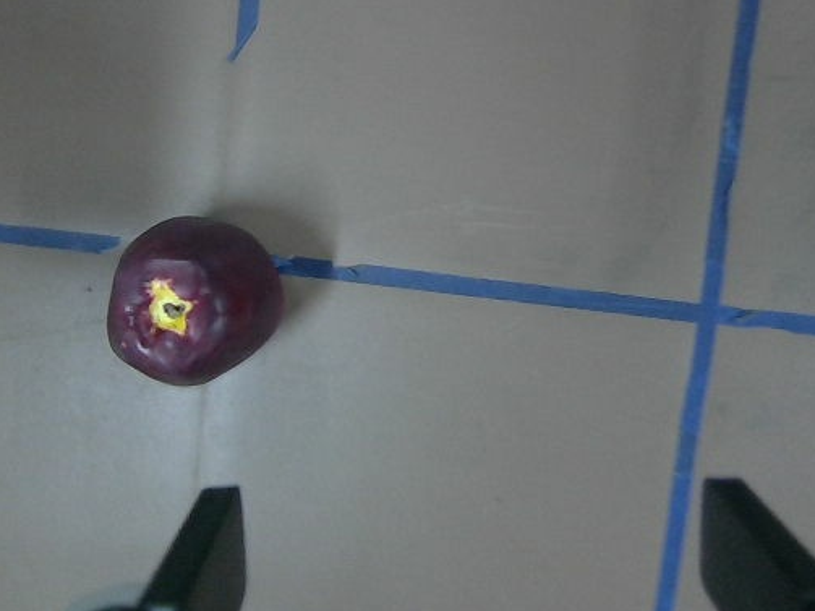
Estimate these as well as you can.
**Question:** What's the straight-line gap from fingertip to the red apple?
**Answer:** Approx. 7.5 inches.

